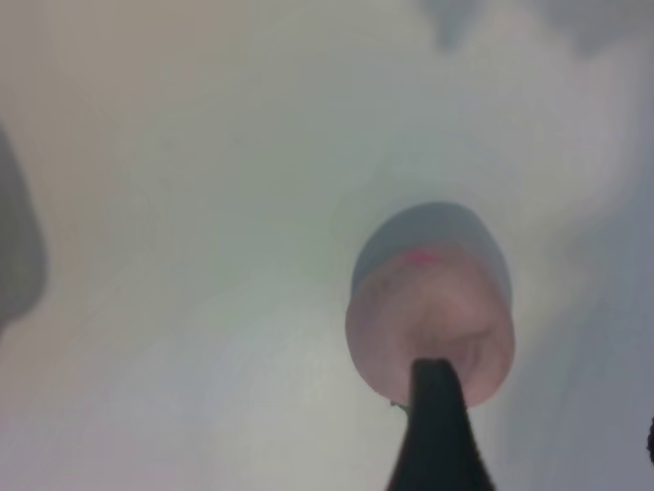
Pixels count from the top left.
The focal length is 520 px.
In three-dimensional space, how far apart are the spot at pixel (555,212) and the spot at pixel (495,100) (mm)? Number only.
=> 60
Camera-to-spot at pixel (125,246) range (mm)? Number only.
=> 268
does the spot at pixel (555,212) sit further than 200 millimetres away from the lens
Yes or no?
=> yes
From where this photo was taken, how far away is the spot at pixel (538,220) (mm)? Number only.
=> 251
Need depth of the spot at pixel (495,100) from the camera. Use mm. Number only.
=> 243
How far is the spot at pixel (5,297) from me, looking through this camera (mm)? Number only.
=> 278
